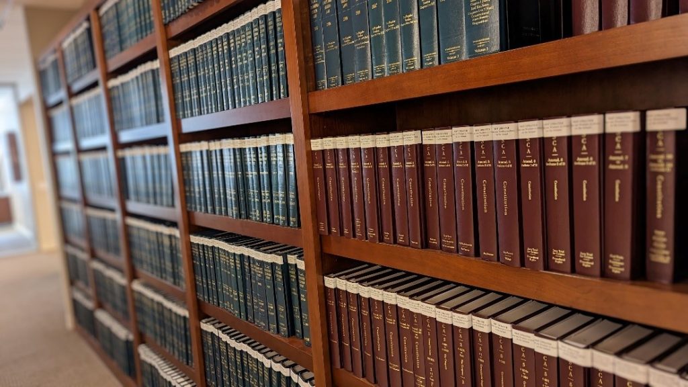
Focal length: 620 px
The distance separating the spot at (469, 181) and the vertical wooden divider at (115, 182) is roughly 7 ft.
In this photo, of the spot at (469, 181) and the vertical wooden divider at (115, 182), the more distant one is the vertical wooden divider at (115, 182).
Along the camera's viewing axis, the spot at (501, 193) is 4 ft out.
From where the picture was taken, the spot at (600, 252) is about 4 ft away.
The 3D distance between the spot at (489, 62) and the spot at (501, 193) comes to 1 ft.
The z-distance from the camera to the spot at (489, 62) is 4 ft.
